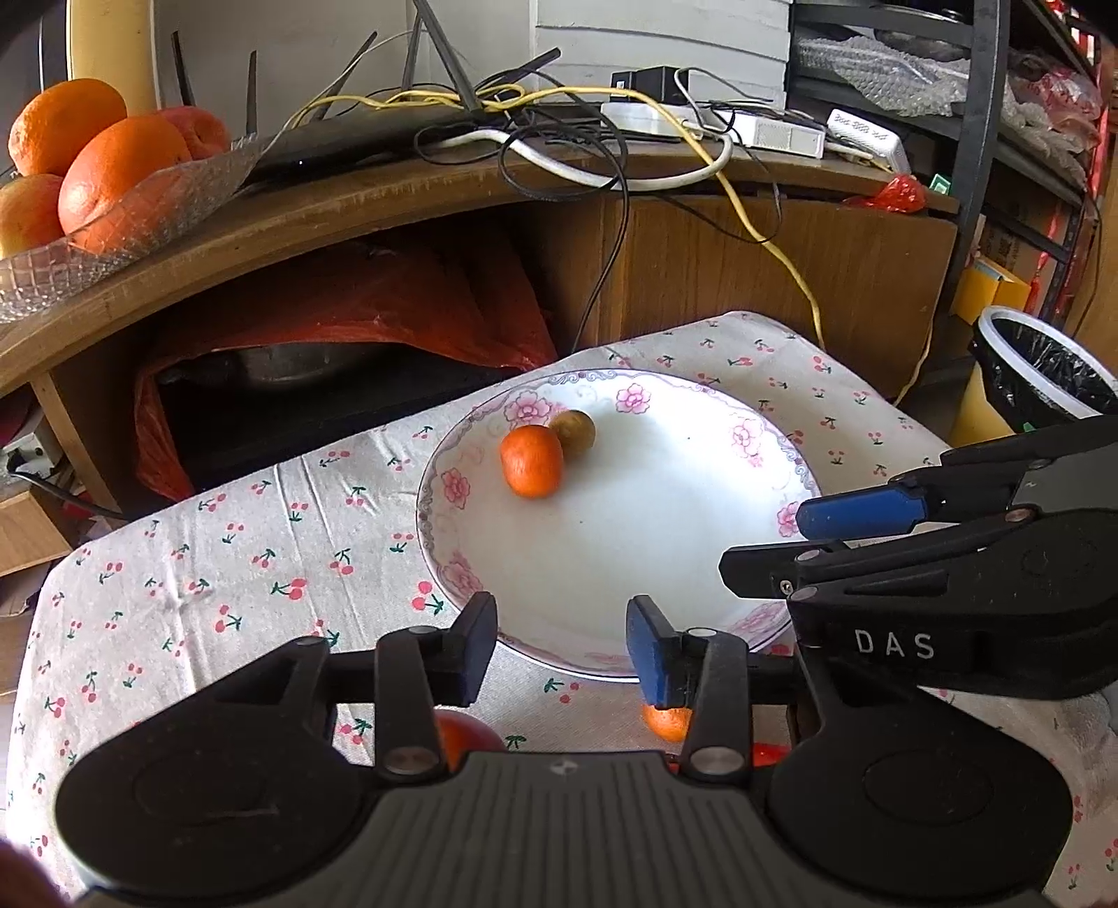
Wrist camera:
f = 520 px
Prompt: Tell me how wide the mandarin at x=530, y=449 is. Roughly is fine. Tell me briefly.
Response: I'd put it at 3 centimetres.

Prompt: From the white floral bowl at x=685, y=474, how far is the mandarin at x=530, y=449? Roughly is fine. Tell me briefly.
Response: They're about 8 centimetres apart.

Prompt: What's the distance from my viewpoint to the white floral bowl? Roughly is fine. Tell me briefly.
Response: 27 centimetres from the camera.

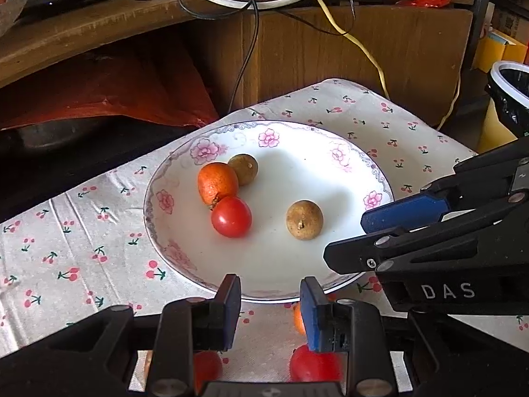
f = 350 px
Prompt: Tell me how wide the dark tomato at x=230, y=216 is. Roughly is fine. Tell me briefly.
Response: I'd put it at 3 centimetres.

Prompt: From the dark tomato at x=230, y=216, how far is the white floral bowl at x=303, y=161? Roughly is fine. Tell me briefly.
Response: They're about 10 centimetres apart.

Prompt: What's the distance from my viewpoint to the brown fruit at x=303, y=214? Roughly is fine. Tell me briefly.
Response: 24 centimetres from the camera.

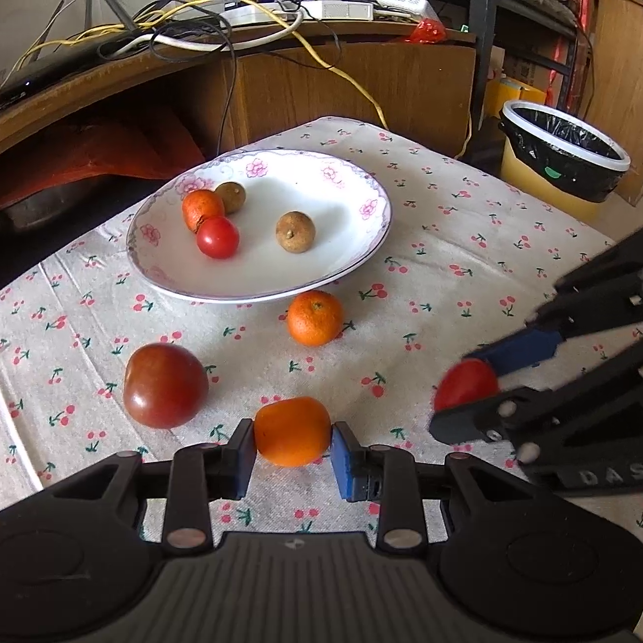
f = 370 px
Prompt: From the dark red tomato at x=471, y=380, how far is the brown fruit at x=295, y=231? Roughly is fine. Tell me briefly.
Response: They're about 14 centimetres apart.

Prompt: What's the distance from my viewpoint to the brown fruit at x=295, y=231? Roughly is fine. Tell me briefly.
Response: 23 centimetres from the camera.

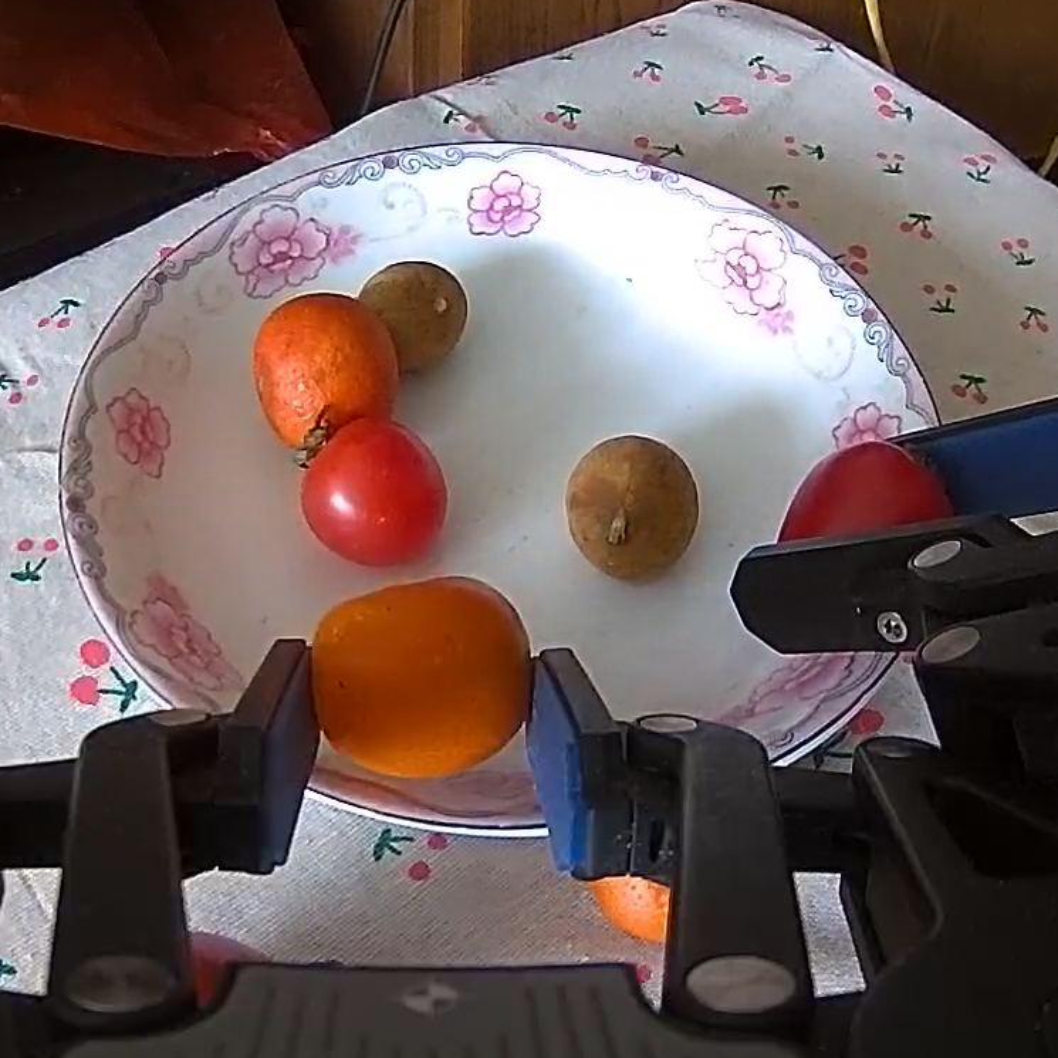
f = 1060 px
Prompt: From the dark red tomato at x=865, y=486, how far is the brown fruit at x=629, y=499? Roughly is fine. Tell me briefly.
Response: They're about 5 centimetres apart.

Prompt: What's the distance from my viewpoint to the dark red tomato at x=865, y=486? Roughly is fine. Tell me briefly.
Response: 16 centimetres from the camera.

